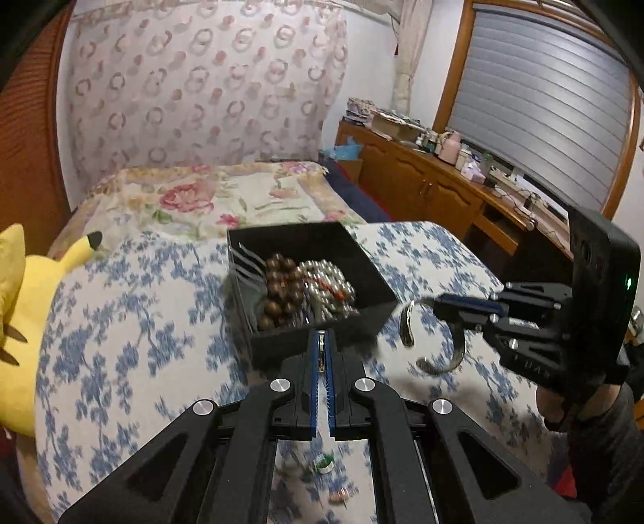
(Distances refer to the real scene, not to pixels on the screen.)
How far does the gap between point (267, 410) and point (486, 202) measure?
1448mm

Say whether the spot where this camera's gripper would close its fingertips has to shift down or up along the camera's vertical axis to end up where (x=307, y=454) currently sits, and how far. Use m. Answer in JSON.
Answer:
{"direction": "down", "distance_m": 0.100}

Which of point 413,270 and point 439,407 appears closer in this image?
point 439,407

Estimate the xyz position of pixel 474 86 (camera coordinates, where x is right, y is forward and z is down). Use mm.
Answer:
(1175, 1214, -1445)

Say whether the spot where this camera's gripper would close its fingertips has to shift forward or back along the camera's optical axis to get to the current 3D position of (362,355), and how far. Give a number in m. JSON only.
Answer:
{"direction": "forward", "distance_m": 0.096}

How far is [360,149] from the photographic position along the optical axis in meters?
1.84

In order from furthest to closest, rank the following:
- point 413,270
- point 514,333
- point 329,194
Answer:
point 329,194, point 413,270, point 514,333

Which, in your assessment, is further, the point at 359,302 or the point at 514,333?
the point at 359,302

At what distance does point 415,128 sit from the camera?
153.3cm

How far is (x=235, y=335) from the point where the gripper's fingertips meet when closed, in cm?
11.8

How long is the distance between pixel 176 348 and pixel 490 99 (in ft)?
7.08

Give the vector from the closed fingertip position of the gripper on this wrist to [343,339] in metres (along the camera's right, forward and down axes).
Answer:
(0.019, 0.082, 0.023)

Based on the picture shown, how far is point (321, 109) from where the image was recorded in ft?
5.94

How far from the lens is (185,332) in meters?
0.20

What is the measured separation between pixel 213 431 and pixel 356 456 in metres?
0.15

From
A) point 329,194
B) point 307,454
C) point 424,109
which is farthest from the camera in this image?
point 424,109

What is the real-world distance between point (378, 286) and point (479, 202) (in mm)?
1279

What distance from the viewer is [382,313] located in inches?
8.14

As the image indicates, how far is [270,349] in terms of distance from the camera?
0.17 m

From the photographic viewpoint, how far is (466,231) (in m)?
1.23

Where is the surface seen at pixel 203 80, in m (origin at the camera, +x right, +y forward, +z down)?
(-0.874, 1.251, -1.430)

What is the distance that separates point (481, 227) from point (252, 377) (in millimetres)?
1382

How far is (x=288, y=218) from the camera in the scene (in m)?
0.92

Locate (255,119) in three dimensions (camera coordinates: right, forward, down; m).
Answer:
(-0.537, 1.671, -1.254)

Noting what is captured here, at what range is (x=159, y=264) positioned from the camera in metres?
0.25

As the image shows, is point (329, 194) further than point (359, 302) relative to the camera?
Yes

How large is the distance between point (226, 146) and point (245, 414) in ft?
6.96
